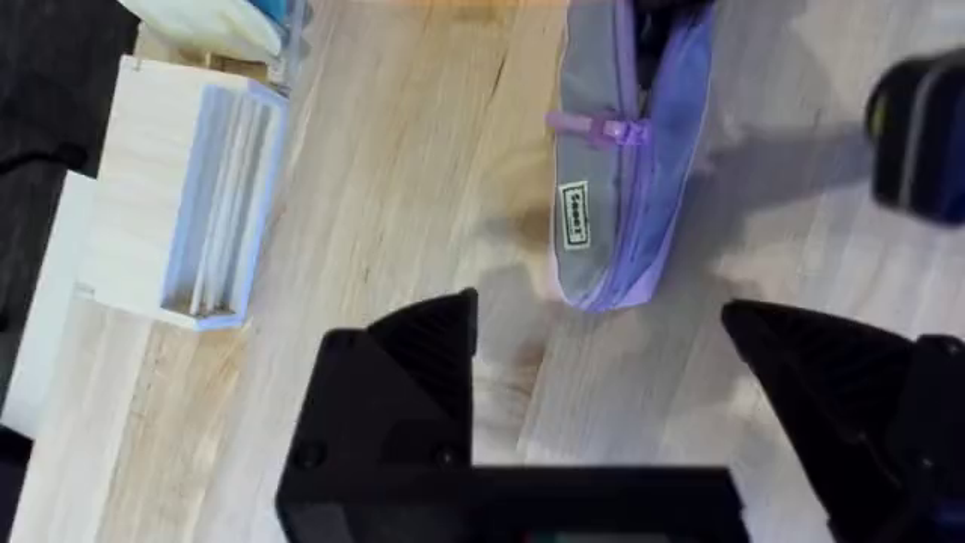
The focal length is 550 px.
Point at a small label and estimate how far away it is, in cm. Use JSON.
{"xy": [575, 195], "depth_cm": 32.4}
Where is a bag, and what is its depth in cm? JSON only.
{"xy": [635, 74], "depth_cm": 28.3}
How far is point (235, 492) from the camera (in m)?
0.44
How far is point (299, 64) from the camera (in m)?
0.43
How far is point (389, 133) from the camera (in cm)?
41.6
